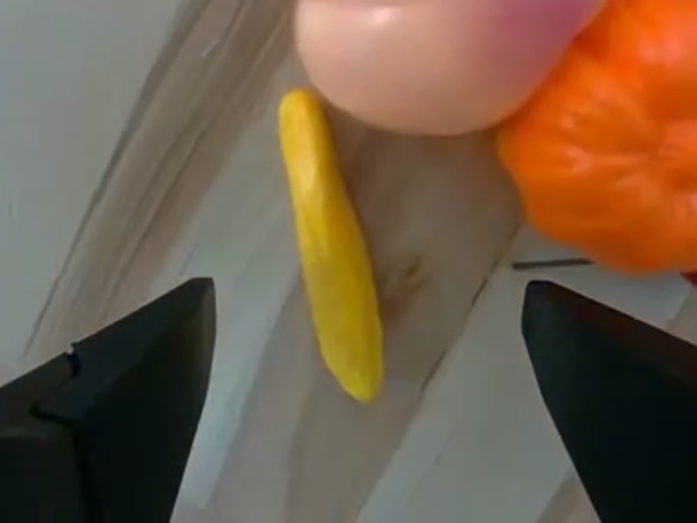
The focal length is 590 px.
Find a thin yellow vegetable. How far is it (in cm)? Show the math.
Position in the image: (333, 244)
Endpoints: (298, 89), (364, 400)
Size in pixels = sqrt((364 - 298)**2 + (400 - 89)**2) = 318 px
Actual size ~ 6.7 cm
Distance = focal length * actual size / size in pixels = 590 * 6.7 / 318 = 12.4 cm
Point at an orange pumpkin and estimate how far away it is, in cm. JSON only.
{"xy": [667, 140], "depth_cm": 9.0}
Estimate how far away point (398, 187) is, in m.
0.124
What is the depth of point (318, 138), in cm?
11.2
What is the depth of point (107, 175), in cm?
11.8
